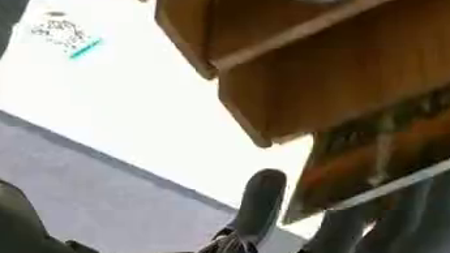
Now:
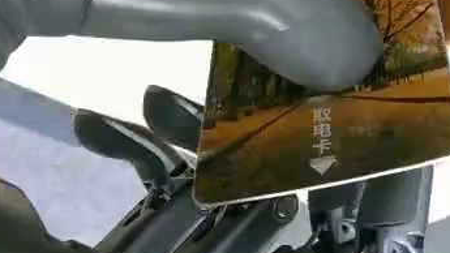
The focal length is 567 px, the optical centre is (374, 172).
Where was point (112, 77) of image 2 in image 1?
[119, 118]
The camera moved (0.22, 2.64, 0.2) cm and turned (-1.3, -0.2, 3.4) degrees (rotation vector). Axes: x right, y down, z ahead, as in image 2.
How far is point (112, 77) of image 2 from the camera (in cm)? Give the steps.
In image 1: (119, 118)
Lens distortion: small
Without the rotation = (119, 118) rotated by (1.3, 0.2, -3.4) degrees = (118, 120)
Shift in y = 120 - 77 = 43 px
Pixels from centre = 120 - 172 = -52 px
Depth = (focal length * move down - pixels from centre * move ahead) / shift = (567 * 2.64 - (-52) * 0.2) / 43 = (1496.88 - (-10.4)) / 43 = 1507.28 / 43 = 35.1 cm
